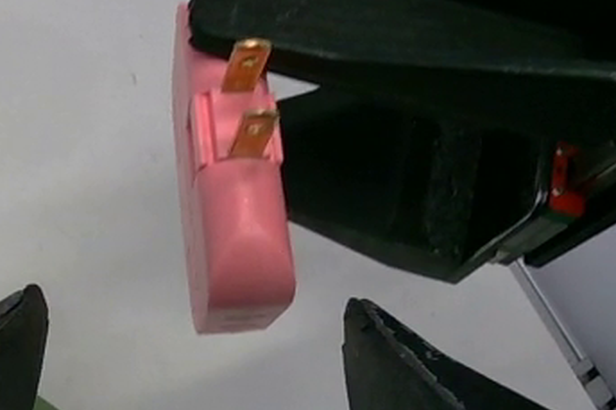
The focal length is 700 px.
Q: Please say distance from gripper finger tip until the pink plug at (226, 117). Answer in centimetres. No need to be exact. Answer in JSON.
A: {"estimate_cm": 4}
